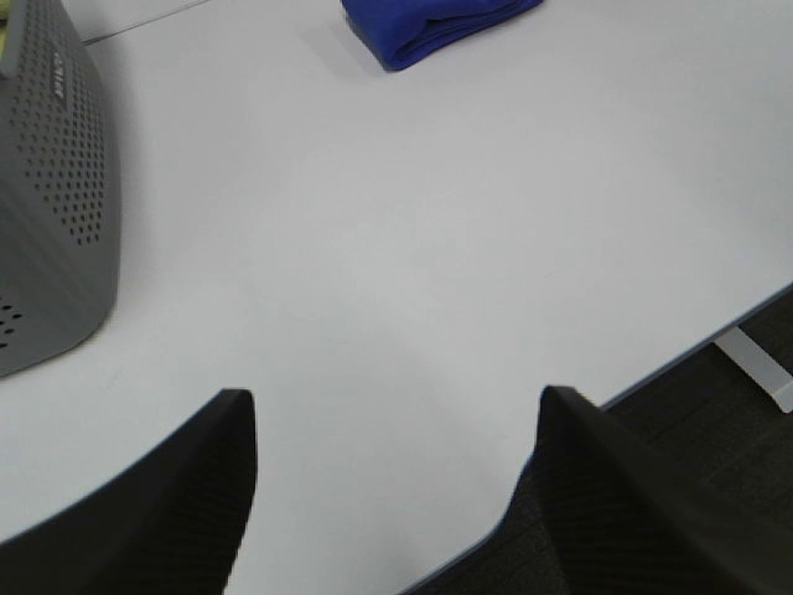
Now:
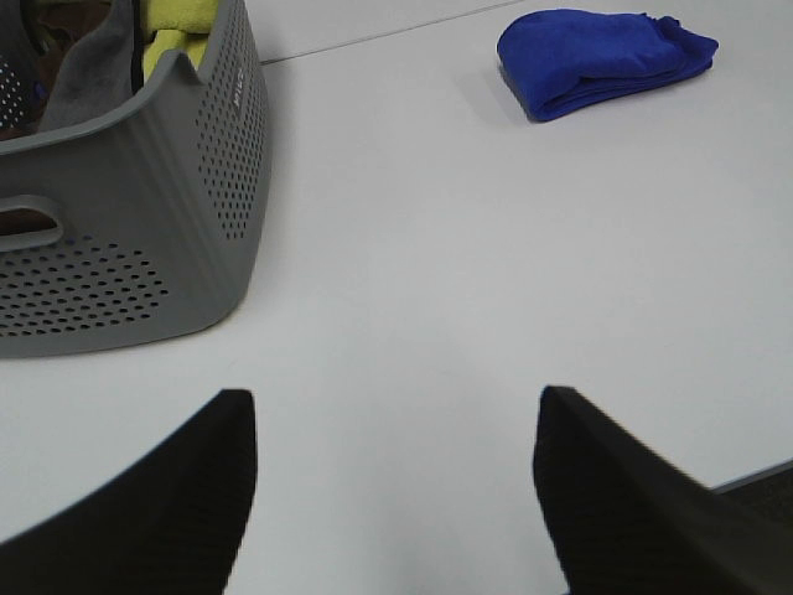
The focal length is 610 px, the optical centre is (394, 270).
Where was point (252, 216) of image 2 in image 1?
[105, 214]
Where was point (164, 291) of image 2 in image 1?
[17, 316]
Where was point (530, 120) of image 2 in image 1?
[386, 70]
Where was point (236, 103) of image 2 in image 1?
[58, 93]
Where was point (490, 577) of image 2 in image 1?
[416, 529]
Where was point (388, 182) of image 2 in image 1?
[251, 155]
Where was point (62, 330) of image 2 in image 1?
out of view
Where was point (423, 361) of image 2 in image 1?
[318, 334]
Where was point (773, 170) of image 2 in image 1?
[617, 89]
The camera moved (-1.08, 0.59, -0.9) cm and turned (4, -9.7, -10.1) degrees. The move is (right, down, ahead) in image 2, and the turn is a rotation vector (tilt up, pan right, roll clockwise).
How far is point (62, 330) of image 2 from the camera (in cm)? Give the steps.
In image 1: out of view, so can't triangulate
Estimated depth ≈ 42.5 cm
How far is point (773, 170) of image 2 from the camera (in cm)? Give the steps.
In image 1: (617, 89)
Lens distortion: small
Without the rotation = (617, 89) rotated by (-4, 9.7, 10.1) degrees = (765, 175)
Parallax in x = 765 - 773 = -8 px, too small to triangulate
Estimated depth ≈ 50.6 cm
